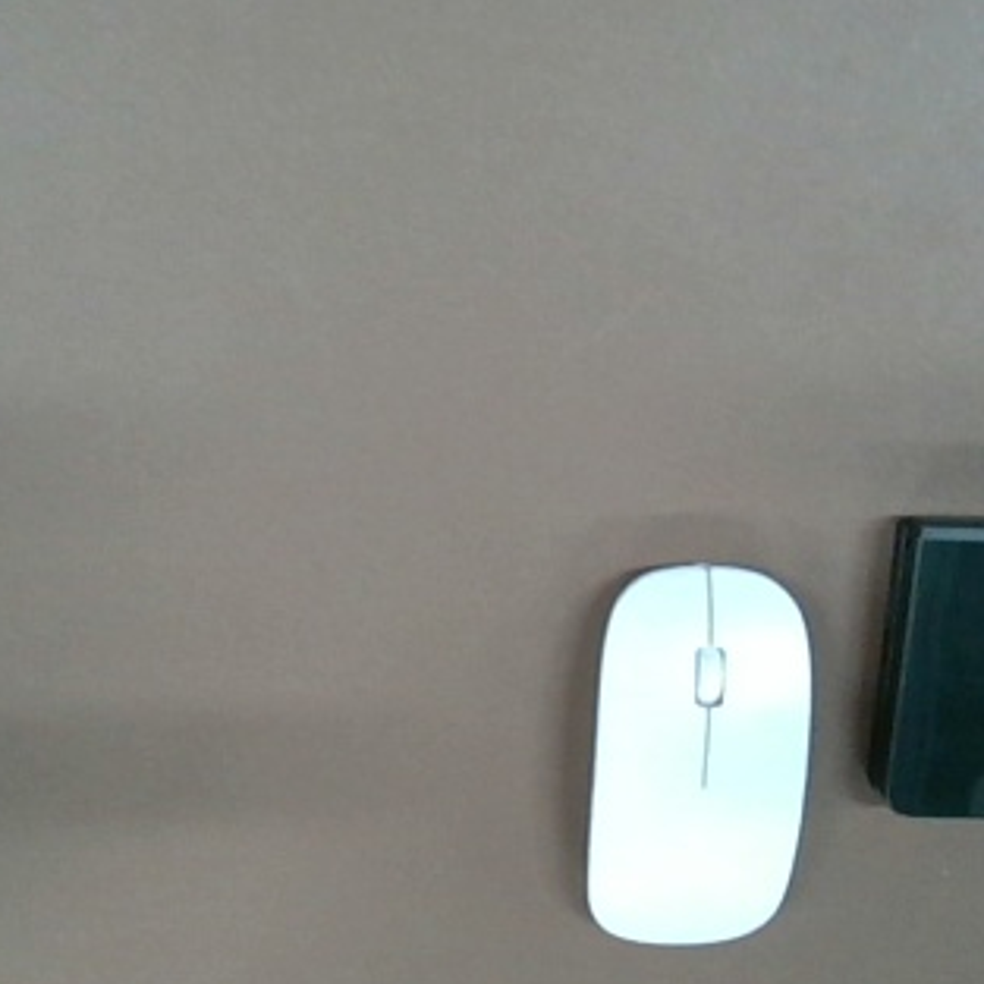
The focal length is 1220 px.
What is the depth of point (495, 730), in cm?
34.3
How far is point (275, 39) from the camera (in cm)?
29.2
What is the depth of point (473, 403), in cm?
31.8
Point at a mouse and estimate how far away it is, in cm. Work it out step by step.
Position in the image: (708, 674)
Edge pixels: (690, 943), (713, 566)
Apparent size = √((713 - 690)² + (943 - 566)²) = 378 px
Physical size ≈ 10.8 cm
Distance = focal length × physical size / apparent size = 1220 × 10.8 / 378 = 34.9 cm
